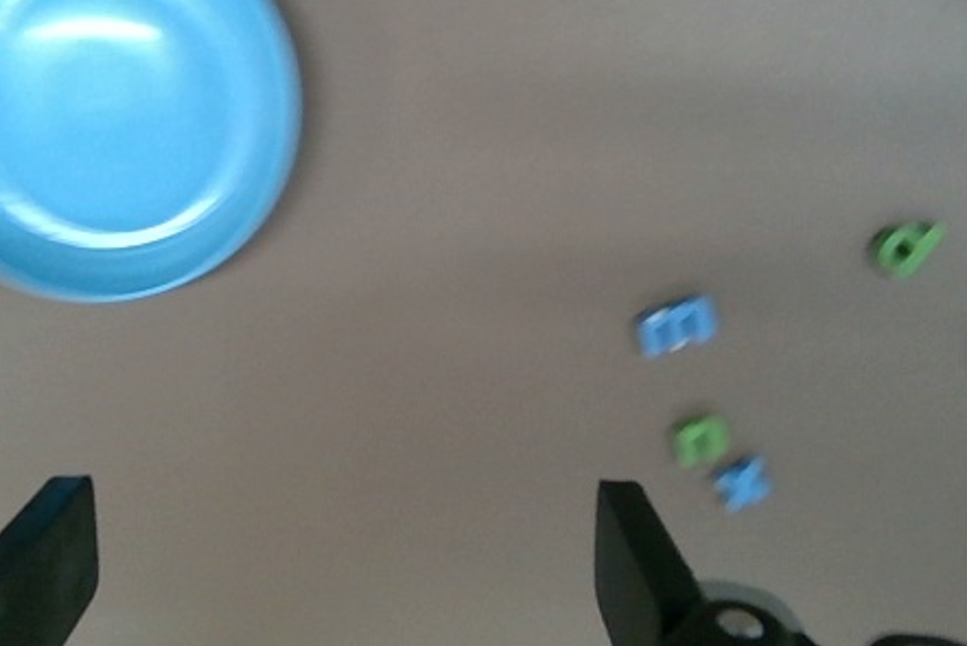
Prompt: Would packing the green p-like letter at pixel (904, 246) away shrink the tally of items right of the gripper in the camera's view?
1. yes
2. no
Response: 1. yes

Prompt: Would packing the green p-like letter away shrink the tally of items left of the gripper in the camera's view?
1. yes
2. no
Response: 2. no

